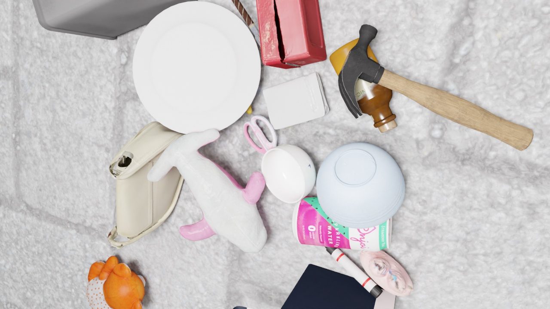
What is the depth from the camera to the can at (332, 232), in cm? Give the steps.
Edges: (292, 218), (391, 230)
Real span across the view ≈ 17.6 cm
Span in the image = sqrt((391 - 292)^2 + (230 - 218)^2) = 100 px
Focal length ≈ 390 px
Distance = focal length * real span / span in the image = 390 * 17.6 / 100 = 68.6 cm
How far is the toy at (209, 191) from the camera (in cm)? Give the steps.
Edges: (207, 130), (207, 238)
Real span across the view ≈ 20.9 cm
Span in the image = 238 - 130 = 108 px
Distance = focal length * real span / span in the image = 390 * 20.9 / 108 = 75.5 cm
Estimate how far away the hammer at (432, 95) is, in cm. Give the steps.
Edges: (359, 32), (530, 144)
Real span across the view ≈ 31.3 cm
Span in the image = sqrt((530 - 359)^2 + (144 - 32)^2) = 204 px
Distance = focal length * real span / span in the image = 390 * 31.3 / 204 = 59.8 cm
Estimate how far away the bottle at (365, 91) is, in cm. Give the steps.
Edges: (345, 44), (388, 130)
Real span across the view ≈ 16.1 cm
Span in the image = sqrt((388 - 345)^2 + (130 - 44)^2) = 96 px
Distance = focal length * real span / span in the image = 390 * 16.1 / 96 = 65.4 cm
